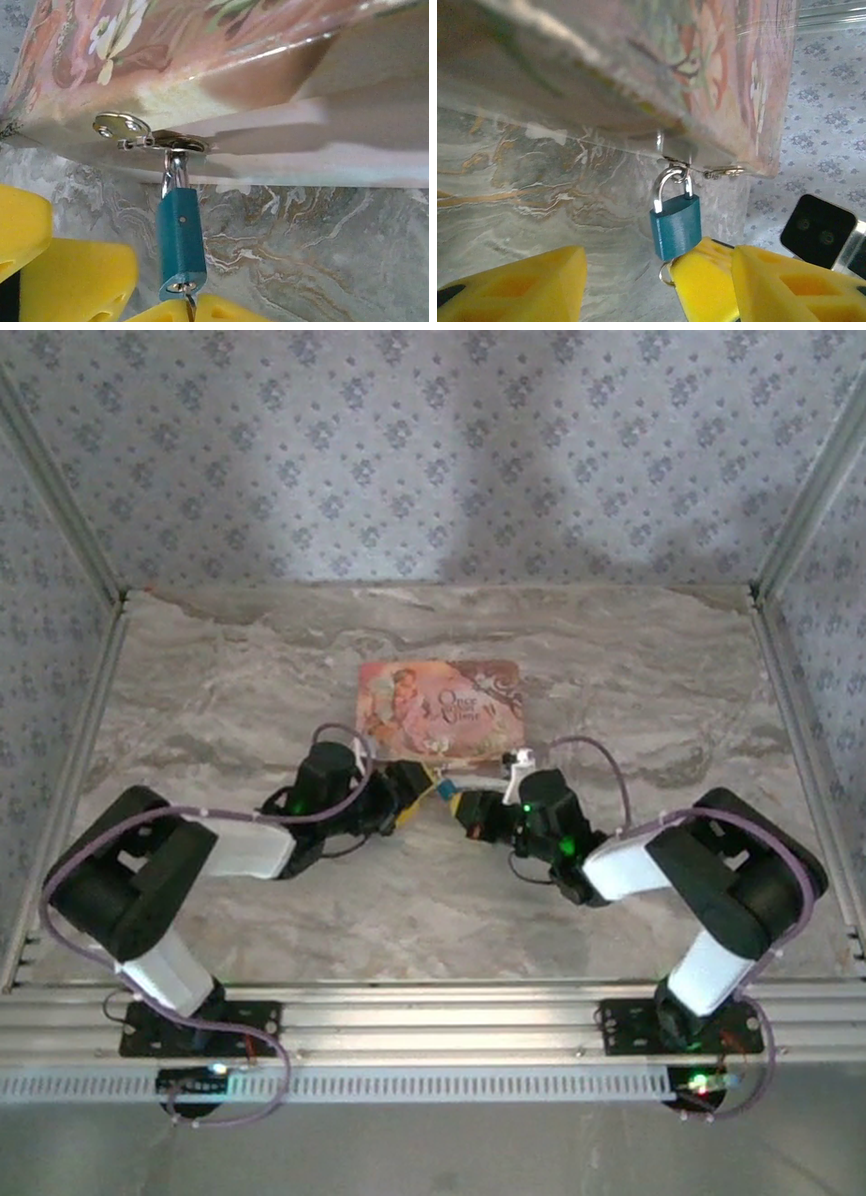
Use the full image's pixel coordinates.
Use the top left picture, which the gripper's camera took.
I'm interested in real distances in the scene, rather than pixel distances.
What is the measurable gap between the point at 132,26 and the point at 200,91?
1.29 inches

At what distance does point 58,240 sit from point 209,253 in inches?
2.66

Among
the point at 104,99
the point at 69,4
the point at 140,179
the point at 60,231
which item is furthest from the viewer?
the point at 60,231

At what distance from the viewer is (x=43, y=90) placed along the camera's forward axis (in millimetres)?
128

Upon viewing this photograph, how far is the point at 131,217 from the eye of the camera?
0.732ft

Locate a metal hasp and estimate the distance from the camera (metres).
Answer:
[124,128], 0.098 metres

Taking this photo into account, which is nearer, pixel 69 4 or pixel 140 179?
pixel 69 4

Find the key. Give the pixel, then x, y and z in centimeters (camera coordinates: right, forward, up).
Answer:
(188, 292), at (-0.7, 9.2, -3.4)

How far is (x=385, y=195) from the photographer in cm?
12.2

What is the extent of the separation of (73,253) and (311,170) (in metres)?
0.101

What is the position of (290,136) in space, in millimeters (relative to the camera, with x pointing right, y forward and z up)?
(18, 90, 6)

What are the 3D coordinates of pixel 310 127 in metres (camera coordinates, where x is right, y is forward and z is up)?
(0.021, 0.082, 0.007)

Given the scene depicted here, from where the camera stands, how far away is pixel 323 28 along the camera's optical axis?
0.162 ft

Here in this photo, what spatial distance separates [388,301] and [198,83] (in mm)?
90

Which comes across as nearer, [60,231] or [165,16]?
[165,16]

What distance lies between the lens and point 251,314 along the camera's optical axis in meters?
0.080

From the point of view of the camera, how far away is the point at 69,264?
0.479 ft

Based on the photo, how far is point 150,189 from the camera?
218 millimetres

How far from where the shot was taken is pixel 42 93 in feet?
0.421
